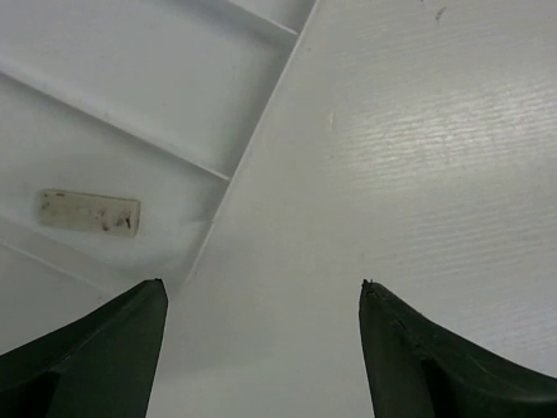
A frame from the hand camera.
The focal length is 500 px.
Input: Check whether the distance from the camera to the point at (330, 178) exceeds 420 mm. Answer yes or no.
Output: No.
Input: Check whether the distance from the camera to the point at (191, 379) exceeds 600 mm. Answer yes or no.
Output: No.
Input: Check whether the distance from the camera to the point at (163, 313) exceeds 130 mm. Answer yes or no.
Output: Yes.
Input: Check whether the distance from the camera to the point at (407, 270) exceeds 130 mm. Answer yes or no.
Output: Yes.
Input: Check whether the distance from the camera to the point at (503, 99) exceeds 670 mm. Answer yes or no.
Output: No.
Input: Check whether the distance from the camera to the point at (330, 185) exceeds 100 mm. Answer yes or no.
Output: Yes.
